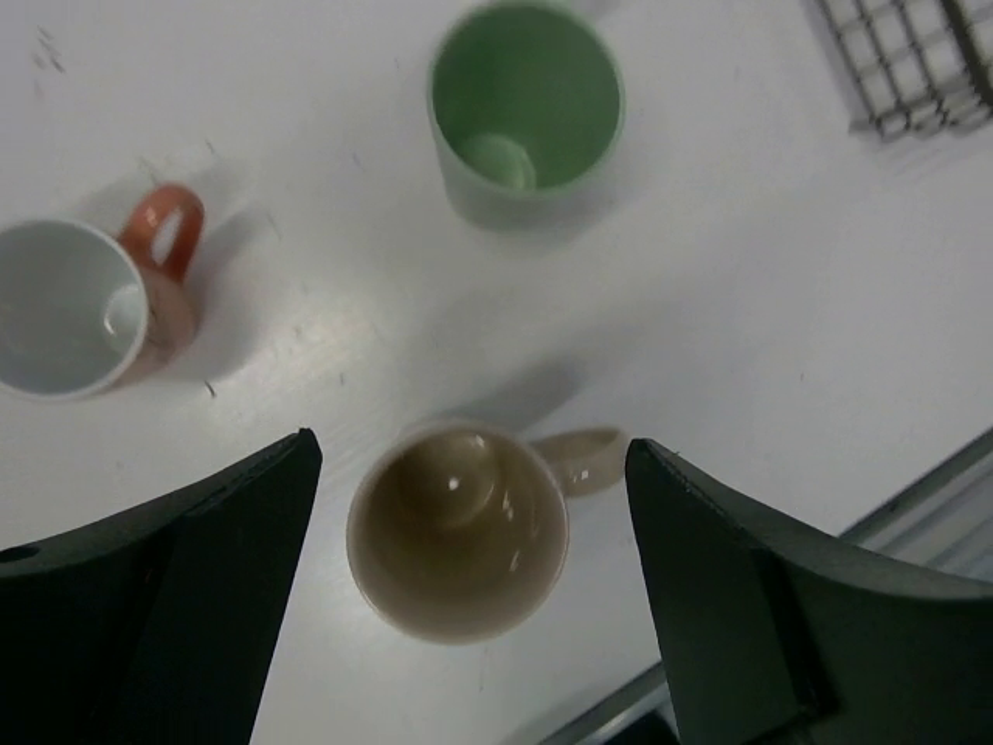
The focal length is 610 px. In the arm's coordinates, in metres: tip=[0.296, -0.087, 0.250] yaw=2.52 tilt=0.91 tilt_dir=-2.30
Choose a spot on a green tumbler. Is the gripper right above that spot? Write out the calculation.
Green tumbler: pixel (525, 93)
Where the gripper would land: (439, 411)
Offset right in the image ≈ 0.042 m
Offset up in the image ≈ 0.175 m
Image right, in the arm's axes = (cos(yaw), sin(yaw)) = (cos(2.52), sin(2.52)) = (-0.813, 0.582)
Image up, in the arm's axes = (-sin(yaw), cos(yaw)) = (-0.582, -0.813)
Move = offset right * image right + offset up * image up = 0.042 * (-0.813, 0.582) + 0.175 * (-0.582, -0.813) = (-0.136, -0.118) m
New position = tip + move = (0.296, -0.087) + (-0.136, -0.118) = (0.160, -0.205) m
Length of the move = sqrt((-0.136)^2 + (-0.118)^2) = 0.180 m
Lined up (within 0.02 m)? 0.180 >= 0.02, so no
